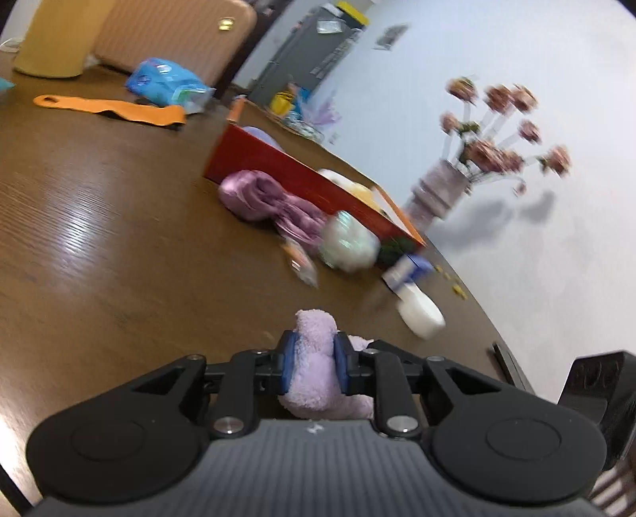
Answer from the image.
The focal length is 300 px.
What's the distance between pixel x=250, y=377 and pixel x=251, y=155? [millimetres] No need to be exact. Leave out the unit.
276
distance from camera to pixel x=241, y=230? [millimetres] No need to be exact. Leave out the unit.
284
What's the depth of the lilac fleece cloth in this frame? [millimetres] No need to be exact. Leave out the unit.
131
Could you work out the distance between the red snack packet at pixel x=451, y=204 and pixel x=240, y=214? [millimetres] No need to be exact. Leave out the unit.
Red snack packet not found
